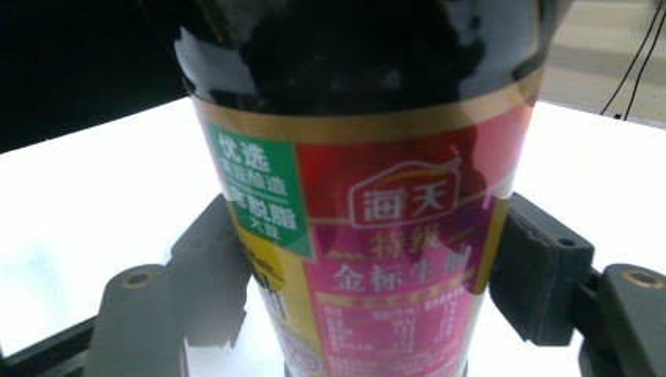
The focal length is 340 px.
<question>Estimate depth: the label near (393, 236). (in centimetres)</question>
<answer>I'd estimate 4.2cm.</answer>
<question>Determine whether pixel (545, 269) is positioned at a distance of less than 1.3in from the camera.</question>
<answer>No.</answer>
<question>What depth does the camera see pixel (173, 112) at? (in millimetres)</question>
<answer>About 402mm.</answer>
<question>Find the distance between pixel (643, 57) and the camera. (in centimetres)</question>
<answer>The camera is 102.4cm from pixel (643, 57).</answer>
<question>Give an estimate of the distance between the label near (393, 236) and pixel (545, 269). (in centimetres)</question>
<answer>About 4.5cm.</answer>
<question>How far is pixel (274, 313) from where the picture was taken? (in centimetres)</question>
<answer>Roughly 6.2cm.</answer>
